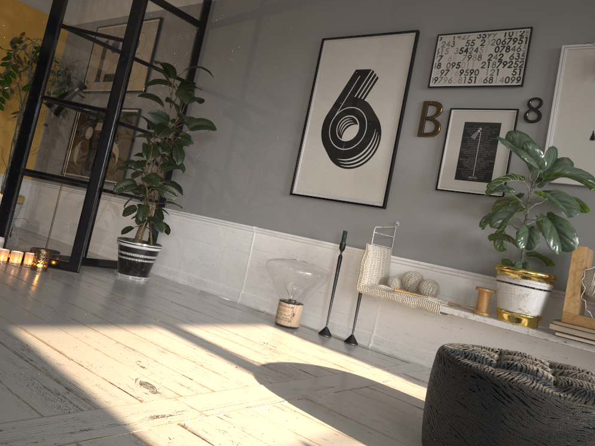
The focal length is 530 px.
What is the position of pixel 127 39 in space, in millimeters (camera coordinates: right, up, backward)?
(-1276, 1378, -3895)

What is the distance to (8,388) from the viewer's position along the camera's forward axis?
1.57 m

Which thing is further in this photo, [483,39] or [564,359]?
[483,39]

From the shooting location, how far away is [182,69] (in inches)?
190

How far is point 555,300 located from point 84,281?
2.93m

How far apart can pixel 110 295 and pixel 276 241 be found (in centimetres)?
126

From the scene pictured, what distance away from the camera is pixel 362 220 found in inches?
142

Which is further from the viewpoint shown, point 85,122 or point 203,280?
point 203,280

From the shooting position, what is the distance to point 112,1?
3.89 m

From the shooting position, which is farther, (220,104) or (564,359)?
(220,104)

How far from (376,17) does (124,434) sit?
10.7 ft

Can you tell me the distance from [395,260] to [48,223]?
248 cm

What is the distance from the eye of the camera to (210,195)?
455cm

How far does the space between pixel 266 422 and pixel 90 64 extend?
3.16 m

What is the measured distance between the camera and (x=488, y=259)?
3055 mm

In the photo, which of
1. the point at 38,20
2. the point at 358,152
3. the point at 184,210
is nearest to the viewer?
the point at 358,152

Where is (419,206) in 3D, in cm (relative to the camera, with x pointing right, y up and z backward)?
(77, 11, -336)

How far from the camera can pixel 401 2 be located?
3643 millimetres

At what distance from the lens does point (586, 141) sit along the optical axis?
2.80 m

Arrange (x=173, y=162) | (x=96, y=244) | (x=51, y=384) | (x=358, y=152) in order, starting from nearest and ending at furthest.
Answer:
(x=51, y=384)
(x=358, y=152)
(x=173, y=162)
(x=96, y=244)

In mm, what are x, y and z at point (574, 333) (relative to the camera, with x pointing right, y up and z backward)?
(1272, -507, -2472)

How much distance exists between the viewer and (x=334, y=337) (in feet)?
11.5

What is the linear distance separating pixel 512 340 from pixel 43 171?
3312 millimetres
